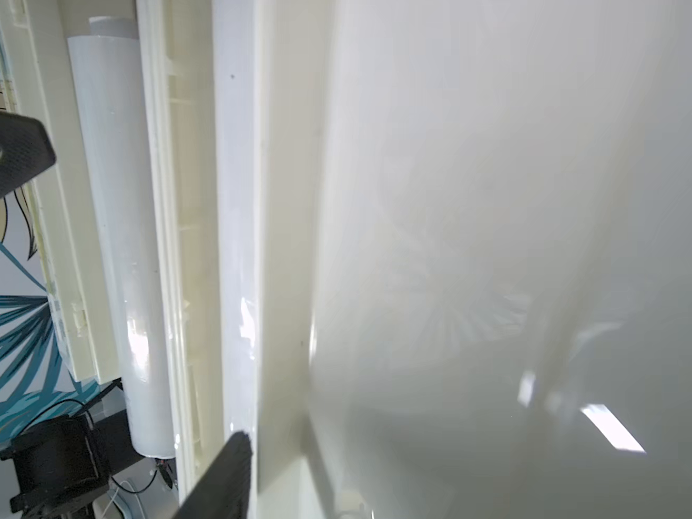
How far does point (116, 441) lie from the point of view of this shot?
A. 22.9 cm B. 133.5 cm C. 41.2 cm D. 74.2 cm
C
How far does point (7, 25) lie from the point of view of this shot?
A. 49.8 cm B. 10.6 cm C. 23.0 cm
C
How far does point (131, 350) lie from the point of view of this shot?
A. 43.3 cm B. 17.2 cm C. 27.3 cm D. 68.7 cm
C
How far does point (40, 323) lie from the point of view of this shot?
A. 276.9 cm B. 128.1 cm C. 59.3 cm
C
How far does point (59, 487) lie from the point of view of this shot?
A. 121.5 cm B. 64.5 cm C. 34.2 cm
C
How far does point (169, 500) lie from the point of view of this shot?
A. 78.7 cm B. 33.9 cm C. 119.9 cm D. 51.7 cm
D
